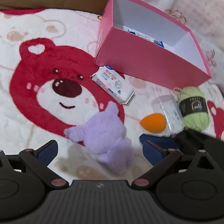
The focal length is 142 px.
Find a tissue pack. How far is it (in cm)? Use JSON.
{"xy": [114, 84], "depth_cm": 26.8}
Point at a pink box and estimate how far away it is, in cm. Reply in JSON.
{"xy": [150, 61], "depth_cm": 26.1}
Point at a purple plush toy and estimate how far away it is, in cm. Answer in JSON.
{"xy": [107, 139], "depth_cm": 20.0}
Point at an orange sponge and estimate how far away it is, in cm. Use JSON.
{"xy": [153, 122], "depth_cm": 25.4}
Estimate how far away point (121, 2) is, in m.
0.31
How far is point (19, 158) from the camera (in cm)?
7.8
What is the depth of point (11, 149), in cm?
17.6
